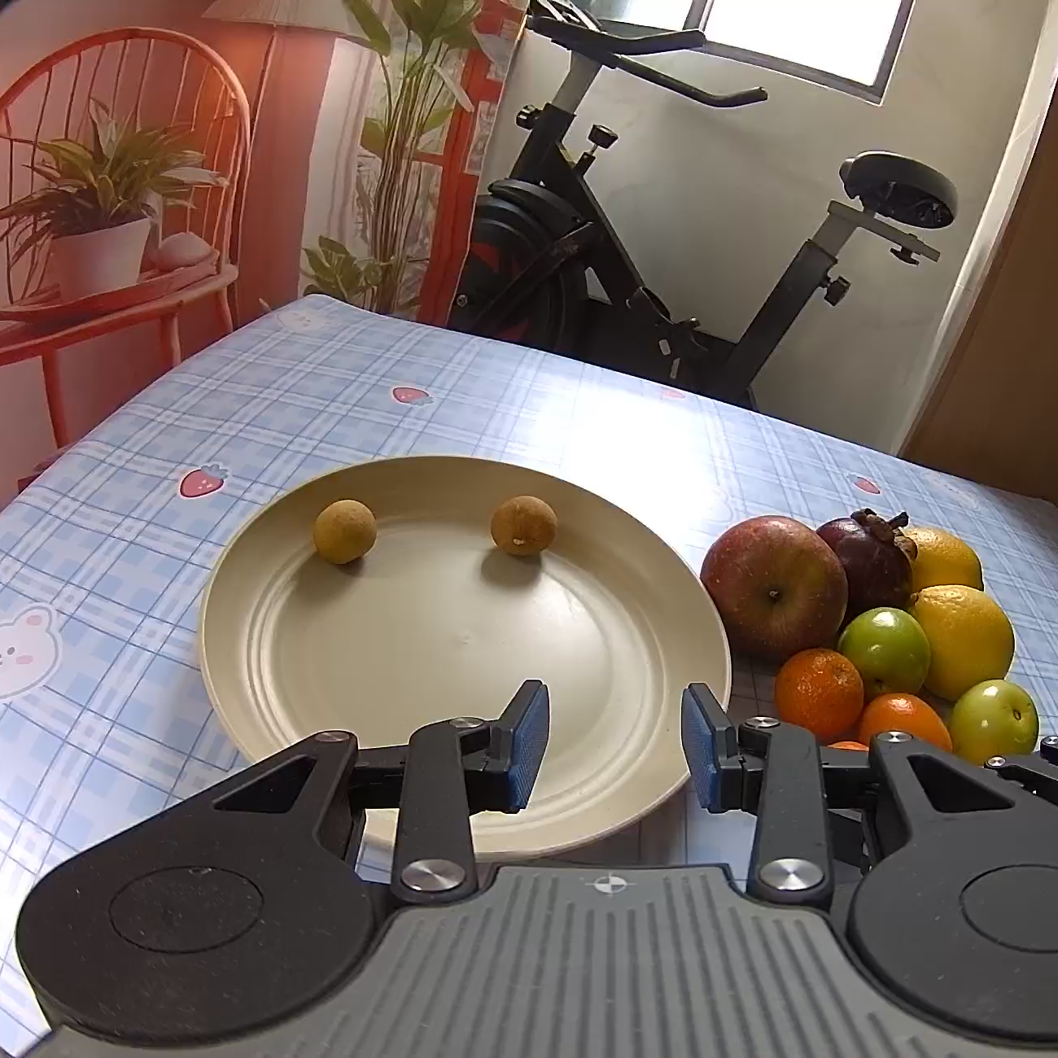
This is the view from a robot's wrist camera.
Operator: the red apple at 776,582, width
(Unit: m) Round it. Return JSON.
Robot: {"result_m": 0.06}
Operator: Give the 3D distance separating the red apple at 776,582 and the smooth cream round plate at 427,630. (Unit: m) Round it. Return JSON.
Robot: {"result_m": 0.14}
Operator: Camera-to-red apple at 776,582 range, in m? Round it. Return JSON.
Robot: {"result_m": 0.24}
